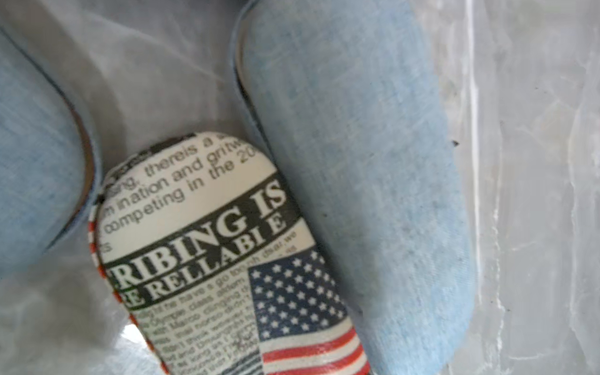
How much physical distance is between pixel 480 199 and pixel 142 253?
0.18m

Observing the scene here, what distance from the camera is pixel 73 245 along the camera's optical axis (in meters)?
0.10

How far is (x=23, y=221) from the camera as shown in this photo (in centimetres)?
6.9

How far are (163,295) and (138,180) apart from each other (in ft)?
0.10

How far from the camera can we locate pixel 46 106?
69 millimetres

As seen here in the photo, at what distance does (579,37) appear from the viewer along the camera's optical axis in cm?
21.4

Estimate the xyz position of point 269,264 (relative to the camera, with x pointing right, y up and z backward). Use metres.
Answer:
(-0.009, -0.022, -0.093)

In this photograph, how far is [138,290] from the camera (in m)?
0.09

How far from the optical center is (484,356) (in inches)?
8.55

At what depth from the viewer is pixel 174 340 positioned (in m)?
0.09

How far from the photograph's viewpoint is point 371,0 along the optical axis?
99 millimetres

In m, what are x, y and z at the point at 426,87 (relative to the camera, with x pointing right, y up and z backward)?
(0.040, 0.029, -0.111)

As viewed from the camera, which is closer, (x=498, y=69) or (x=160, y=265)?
(x=160, y=265)

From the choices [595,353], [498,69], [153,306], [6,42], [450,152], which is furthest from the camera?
[595,353]

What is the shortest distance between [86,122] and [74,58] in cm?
2.5

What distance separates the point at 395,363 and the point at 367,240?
0.06 meters

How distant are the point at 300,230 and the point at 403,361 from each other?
0.241 ft

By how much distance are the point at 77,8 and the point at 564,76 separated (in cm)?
25.1

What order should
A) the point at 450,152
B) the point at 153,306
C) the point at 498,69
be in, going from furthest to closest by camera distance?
the point at 498,69 > the point at 450,152 > the point at 153,306

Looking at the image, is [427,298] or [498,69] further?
[498,69]

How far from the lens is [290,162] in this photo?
98mm

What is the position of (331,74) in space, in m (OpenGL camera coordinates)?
(0.008, 0.030, -0.095)

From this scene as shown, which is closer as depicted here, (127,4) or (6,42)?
(6,42)
